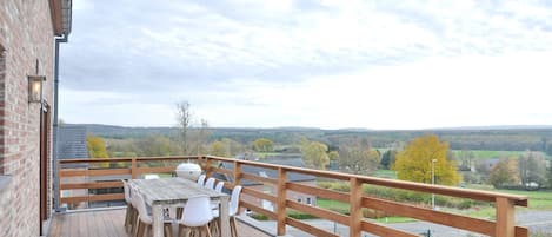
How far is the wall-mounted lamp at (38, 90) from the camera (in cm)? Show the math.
Opposite edges: (36, 75), (36, 102)
True size ≈ 21.3 cm
Size in pixels = 102 - 75 = 27 px
Focal length ≈ 460 px
Depth = focal length · true size / size in pixels = 460 · 21.3 / 27 = 362.9 cm
